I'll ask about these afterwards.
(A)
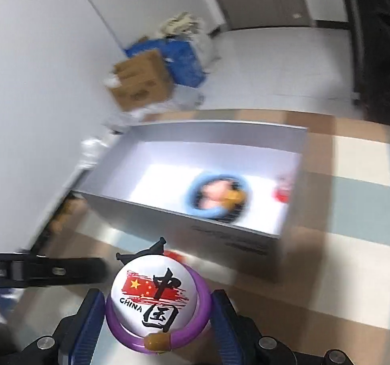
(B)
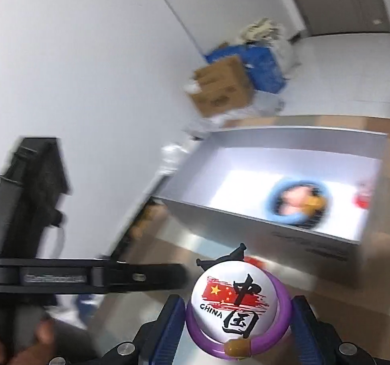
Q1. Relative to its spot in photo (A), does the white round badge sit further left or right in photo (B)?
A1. right

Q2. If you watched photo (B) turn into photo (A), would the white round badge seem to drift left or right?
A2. left

